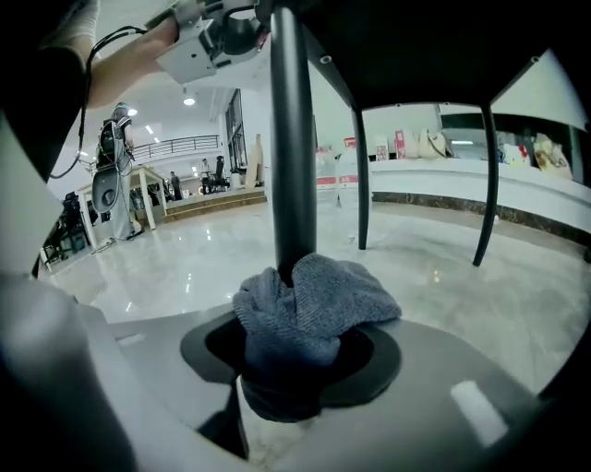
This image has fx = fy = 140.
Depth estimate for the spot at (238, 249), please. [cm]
Around 49.5 cm

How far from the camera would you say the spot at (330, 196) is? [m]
Around 1.201 m

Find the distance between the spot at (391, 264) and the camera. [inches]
Around 11.2 in

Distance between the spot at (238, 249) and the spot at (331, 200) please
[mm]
Around 987 mm

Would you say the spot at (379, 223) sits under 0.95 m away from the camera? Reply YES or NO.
YES

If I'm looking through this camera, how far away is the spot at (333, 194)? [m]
Around 1.200 m

